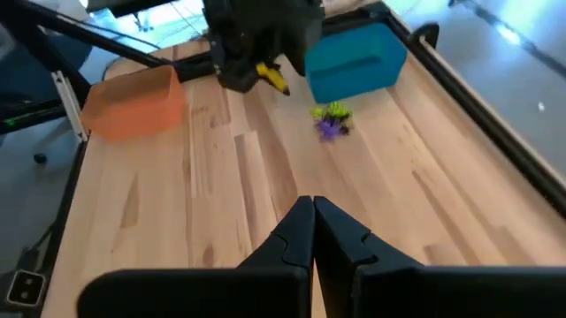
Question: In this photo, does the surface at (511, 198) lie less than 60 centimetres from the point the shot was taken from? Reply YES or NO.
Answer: YES.

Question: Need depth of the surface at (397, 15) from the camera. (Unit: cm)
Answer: Depth: 68.1 centimetres.

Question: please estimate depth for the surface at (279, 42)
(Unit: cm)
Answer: About 36.5 centimetres.

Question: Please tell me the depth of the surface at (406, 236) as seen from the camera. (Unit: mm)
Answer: 390 millimetres, roughly.

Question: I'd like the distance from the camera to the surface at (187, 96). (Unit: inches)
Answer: About 25.5 inches.

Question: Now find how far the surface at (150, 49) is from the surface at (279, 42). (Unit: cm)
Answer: My estimate is 57.5 centimetres.

